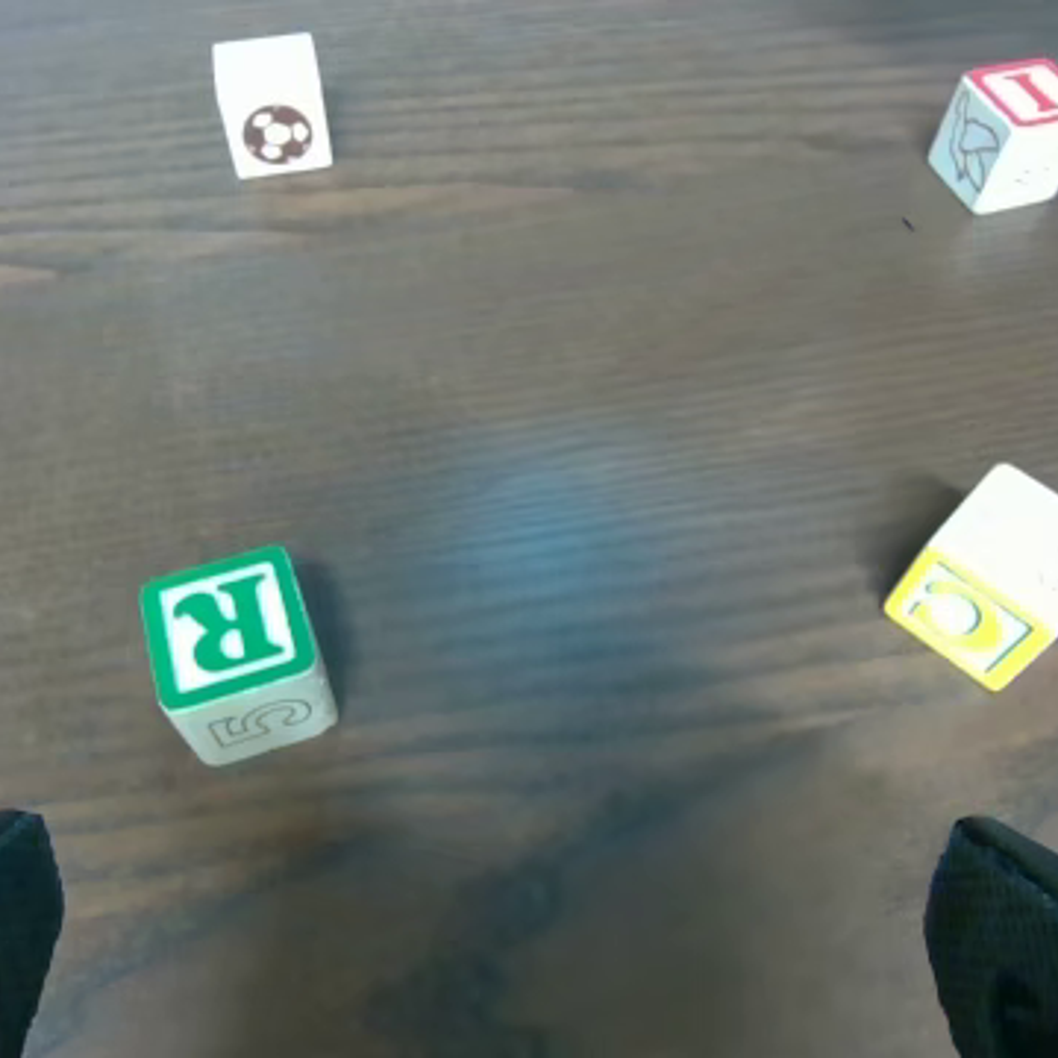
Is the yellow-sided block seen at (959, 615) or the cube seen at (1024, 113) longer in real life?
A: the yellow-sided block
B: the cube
B
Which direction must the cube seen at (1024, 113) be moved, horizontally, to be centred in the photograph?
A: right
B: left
B
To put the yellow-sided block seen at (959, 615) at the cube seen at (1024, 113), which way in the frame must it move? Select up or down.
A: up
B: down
A
